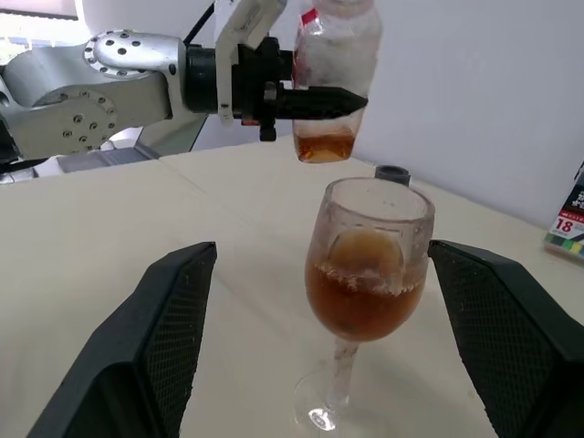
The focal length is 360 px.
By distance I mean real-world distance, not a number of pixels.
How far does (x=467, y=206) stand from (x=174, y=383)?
2.166ft

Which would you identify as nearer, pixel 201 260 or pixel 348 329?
pixel 201 260

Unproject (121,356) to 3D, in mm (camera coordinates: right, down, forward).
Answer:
(-26, 22, 57)

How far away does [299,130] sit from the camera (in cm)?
29.1

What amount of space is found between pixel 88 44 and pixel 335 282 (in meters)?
0.24

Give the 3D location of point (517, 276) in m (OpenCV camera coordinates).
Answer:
(0.048, 0.012, 0.073)

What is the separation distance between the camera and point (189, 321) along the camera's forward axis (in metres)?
0.08

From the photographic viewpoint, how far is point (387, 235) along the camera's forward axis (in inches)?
7.16

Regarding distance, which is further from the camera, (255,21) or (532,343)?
(255,21)

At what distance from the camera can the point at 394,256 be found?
0.607ft

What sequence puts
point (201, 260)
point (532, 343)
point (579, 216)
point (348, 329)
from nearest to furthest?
point (532, 343), point (201, 260), point (348, 329), point (579, 216)

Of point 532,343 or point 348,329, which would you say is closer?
point 532,343

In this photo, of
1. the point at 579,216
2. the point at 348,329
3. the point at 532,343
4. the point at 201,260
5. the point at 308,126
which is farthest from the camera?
the point at 579,216

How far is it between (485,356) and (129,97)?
0.26 metres

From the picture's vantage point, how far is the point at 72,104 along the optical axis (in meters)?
0.23

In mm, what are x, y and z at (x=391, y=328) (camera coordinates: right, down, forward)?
(59, 62, 204)

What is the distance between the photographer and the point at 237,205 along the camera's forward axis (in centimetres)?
56.6

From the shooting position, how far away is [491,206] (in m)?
0.64

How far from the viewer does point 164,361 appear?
6.5 cm

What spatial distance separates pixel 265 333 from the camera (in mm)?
334

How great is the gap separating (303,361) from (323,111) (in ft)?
0.68

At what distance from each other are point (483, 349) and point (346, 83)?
8.75 inches

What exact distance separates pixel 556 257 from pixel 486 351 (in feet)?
1.77
